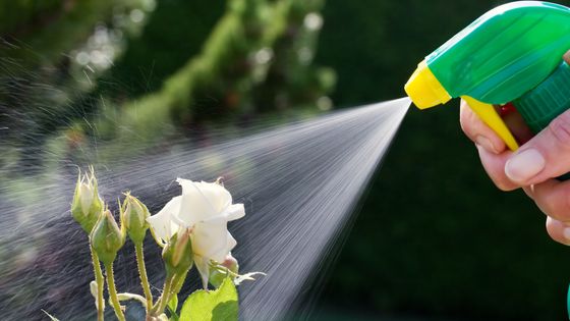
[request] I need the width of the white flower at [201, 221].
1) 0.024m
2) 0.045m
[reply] 2
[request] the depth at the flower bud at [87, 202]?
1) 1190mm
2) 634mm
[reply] 2
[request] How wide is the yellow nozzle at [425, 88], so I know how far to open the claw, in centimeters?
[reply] 2.0cm
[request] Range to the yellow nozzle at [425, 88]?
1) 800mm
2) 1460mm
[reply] 1
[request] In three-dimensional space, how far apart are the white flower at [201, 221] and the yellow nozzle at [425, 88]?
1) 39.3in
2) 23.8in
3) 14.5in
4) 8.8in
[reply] 4
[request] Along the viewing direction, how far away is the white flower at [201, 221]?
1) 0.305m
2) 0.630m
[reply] 2
